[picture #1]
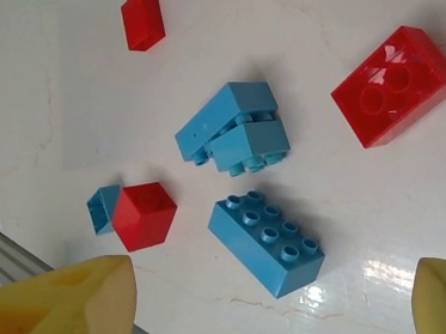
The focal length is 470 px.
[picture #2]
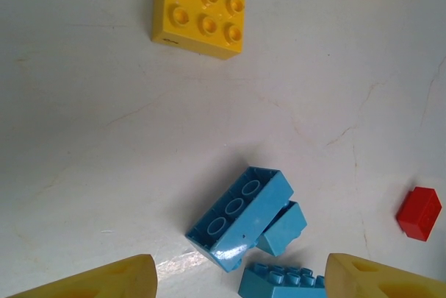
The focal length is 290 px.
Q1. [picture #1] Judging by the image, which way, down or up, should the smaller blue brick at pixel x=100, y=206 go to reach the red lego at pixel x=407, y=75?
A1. up

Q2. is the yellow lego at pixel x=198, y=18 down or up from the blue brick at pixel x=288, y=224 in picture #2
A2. up

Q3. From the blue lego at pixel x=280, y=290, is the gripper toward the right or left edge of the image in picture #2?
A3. left

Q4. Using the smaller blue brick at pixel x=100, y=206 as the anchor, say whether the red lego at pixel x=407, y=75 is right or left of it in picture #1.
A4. right

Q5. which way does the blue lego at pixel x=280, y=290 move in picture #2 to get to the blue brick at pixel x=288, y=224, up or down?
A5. up

